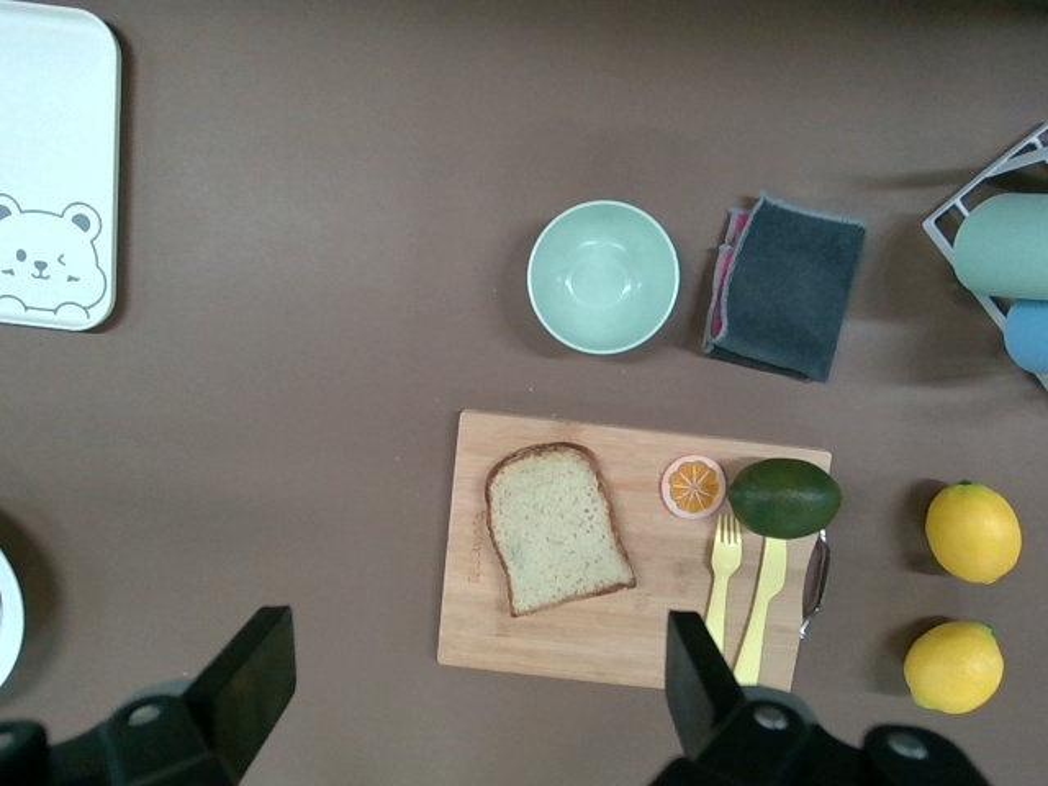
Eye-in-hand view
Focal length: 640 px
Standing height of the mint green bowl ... 1.7 inches.
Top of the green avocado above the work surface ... 2.7 inches.
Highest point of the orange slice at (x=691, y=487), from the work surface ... 0.7 inches.
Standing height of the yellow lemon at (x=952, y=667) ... 2.4 inches.
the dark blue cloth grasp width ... 4.5 inches.
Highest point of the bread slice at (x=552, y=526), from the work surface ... 0.6 inches.
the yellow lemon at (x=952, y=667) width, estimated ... 3.2 inches.
